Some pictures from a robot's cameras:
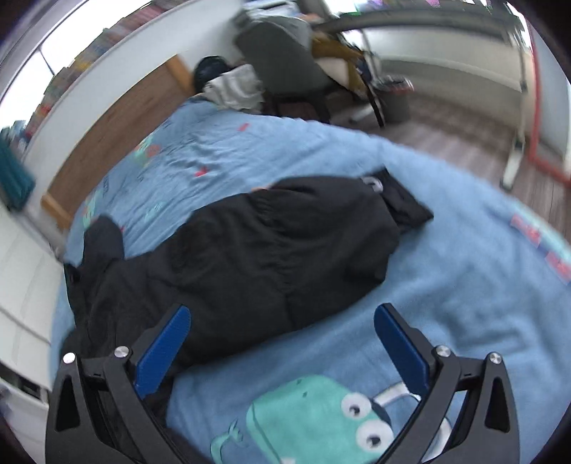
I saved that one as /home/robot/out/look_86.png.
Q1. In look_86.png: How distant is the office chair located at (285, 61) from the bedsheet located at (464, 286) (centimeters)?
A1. about 106.0 cm

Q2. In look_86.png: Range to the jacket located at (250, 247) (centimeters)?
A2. about 18.3 cm

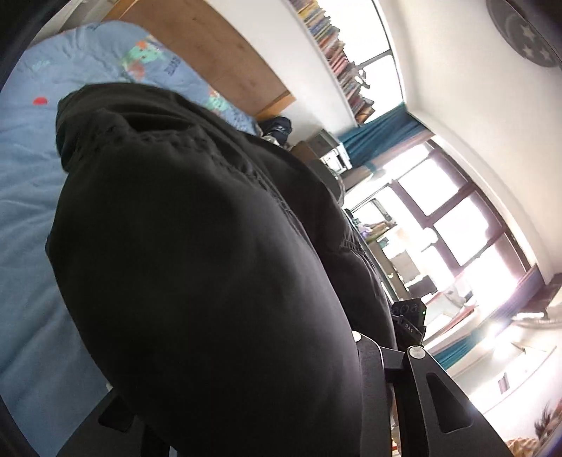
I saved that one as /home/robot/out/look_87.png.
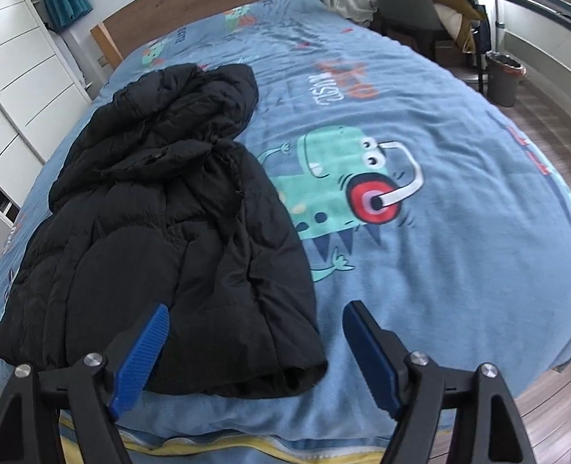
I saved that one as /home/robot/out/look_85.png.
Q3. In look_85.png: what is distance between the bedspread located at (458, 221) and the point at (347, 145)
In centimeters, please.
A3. about 17.4 cm

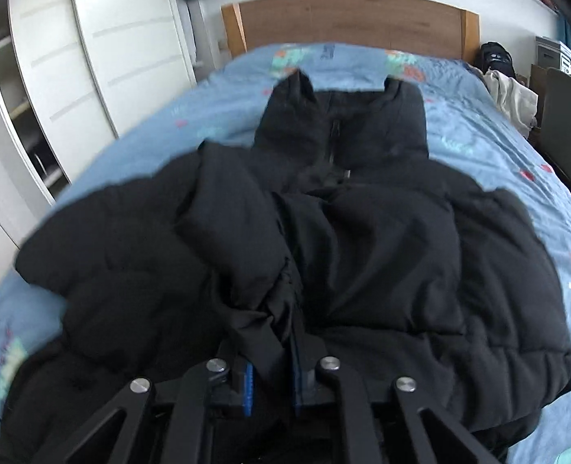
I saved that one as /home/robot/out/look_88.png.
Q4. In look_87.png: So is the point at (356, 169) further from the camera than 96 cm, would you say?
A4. yes

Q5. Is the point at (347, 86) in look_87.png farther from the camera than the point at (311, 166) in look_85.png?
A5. yes

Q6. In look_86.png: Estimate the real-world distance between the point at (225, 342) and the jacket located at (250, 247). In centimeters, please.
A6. about 8.2 cm

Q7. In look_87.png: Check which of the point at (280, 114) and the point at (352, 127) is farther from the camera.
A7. the point at (352, 127)

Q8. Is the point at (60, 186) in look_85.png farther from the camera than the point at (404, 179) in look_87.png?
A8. no

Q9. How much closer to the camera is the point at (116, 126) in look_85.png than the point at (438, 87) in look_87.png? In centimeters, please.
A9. 95.8 cm

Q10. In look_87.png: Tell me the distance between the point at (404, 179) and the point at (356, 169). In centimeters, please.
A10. about 68.3 cm

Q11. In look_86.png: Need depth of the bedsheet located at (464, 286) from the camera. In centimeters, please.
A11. about 12.7 cm

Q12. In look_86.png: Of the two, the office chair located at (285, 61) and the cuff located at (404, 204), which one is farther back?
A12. the office chair

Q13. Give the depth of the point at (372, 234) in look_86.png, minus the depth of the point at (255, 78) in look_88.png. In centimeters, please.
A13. -82.1 cm

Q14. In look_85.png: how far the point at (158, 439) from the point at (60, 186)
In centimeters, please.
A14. about 50.7 cm

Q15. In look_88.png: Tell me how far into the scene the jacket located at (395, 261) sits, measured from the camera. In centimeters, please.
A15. about 13.6 cm

